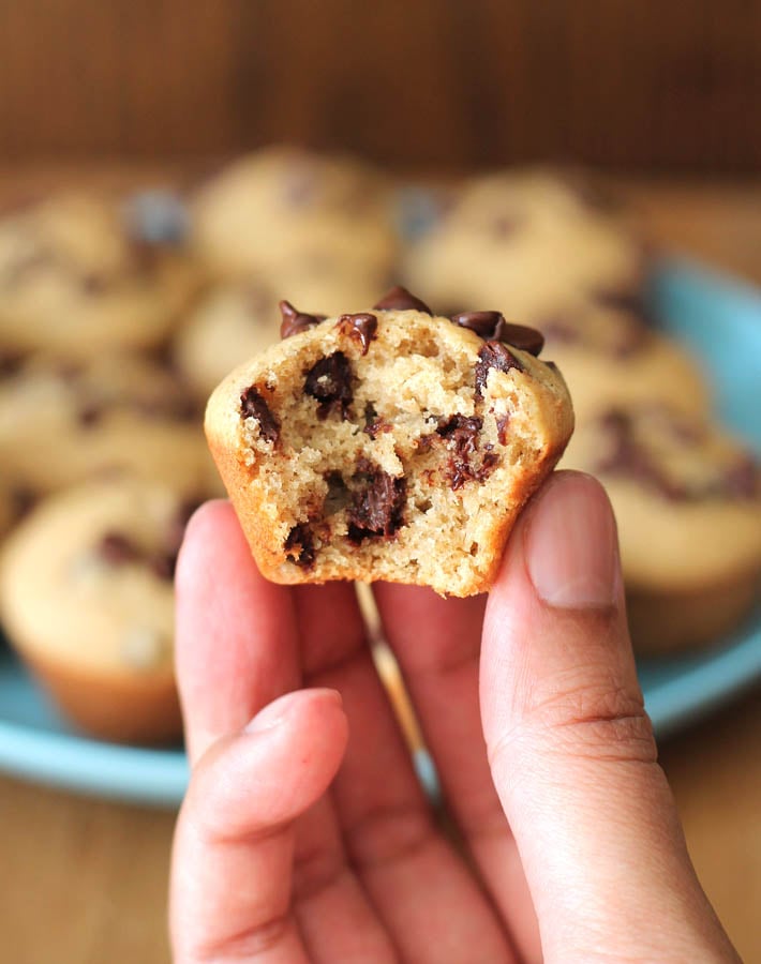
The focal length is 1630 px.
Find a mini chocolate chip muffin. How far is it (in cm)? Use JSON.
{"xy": [389, 443], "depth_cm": 20.6}
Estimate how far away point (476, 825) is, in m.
0.240
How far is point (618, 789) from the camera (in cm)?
18.3
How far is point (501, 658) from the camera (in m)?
0.192
